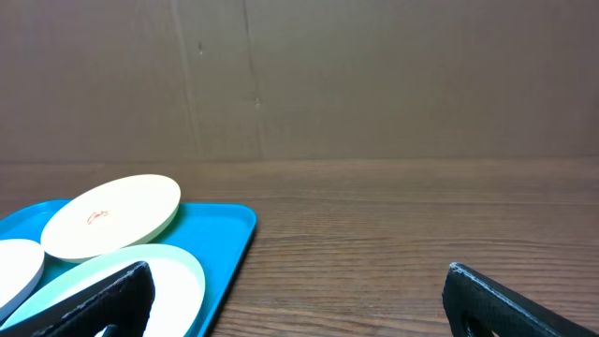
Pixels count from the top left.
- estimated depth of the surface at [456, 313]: 9 cm
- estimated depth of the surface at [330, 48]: 55 cm
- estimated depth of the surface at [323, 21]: 54 cm
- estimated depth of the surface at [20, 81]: 68 cm
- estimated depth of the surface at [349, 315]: 30 cm
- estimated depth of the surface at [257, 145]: 65 cm
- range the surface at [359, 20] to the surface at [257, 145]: 31 cm
